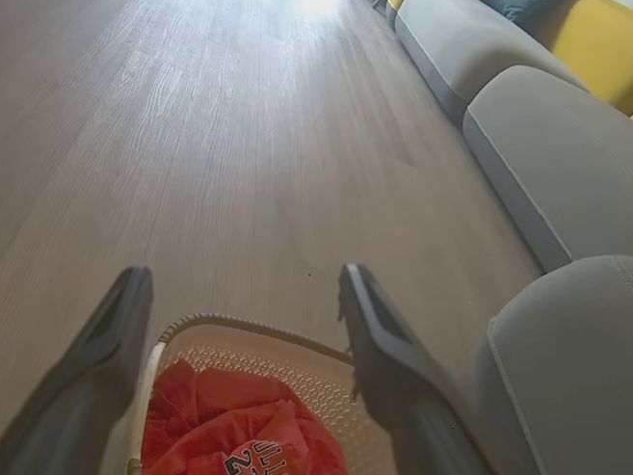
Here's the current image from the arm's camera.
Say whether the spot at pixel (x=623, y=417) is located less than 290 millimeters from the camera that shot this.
no
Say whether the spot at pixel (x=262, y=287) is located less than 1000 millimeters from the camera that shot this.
yes
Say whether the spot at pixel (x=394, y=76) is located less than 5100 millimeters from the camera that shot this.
yes
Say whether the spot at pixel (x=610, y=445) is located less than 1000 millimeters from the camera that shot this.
yes
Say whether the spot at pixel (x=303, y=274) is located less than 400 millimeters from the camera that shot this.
no
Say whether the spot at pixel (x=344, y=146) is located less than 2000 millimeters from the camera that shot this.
yes
